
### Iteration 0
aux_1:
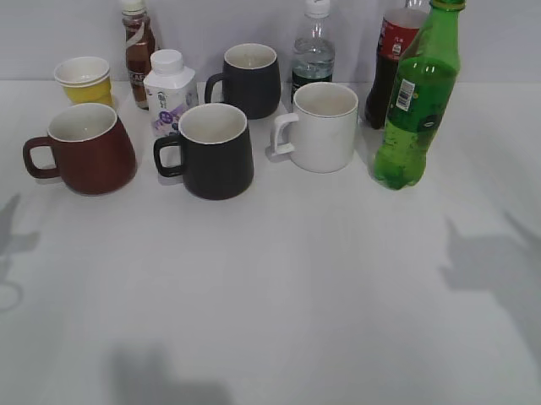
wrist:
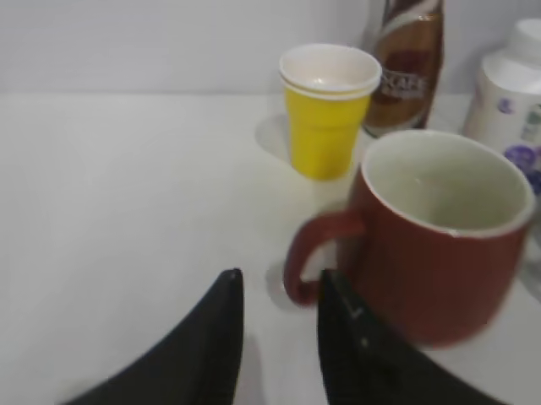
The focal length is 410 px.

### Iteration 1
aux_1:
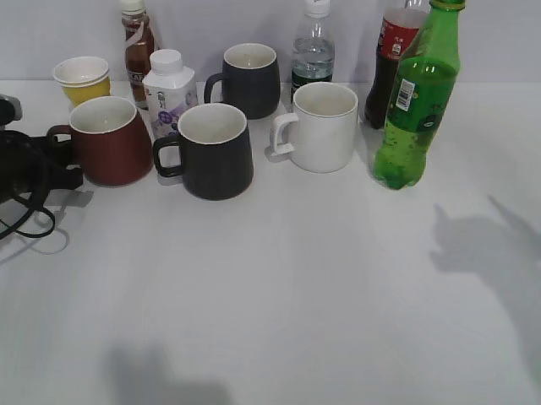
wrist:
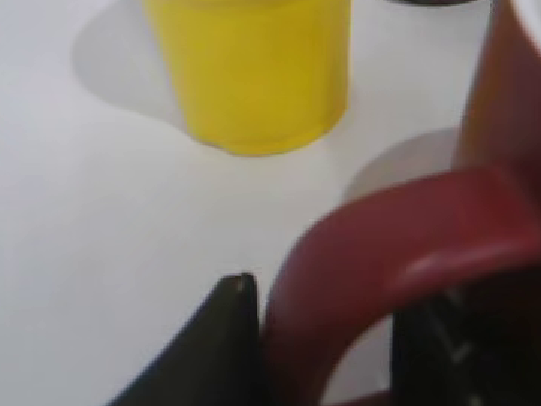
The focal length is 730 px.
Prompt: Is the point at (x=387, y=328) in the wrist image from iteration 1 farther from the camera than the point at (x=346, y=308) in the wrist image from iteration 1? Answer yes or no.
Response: yes

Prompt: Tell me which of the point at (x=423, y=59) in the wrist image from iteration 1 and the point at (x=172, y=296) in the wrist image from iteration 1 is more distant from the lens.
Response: I'd go with the point at (x=423, y=59) in the wrist image from iteration 1.

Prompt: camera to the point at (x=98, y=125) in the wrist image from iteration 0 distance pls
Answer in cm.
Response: Estimated at 38.7 cm.

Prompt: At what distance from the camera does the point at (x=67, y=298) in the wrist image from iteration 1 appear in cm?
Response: Somewhere near 17.1 cm.

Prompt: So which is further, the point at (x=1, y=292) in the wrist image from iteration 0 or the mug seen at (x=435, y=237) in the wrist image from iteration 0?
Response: The more distant is the point at (x=1, y=292) in the wrist image from iteration 0.

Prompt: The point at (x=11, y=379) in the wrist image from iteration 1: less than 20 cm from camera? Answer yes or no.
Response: yes

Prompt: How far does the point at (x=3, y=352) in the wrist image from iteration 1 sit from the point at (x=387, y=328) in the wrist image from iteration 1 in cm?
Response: ~8.1 cm

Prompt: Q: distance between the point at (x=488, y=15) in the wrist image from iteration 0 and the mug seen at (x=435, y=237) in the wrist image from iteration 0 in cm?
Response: Approximately 31.4 cm.

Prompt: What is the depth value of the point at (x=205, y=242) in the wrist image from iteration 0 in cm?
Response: Roughly 27.8 cm from the viewpoint.

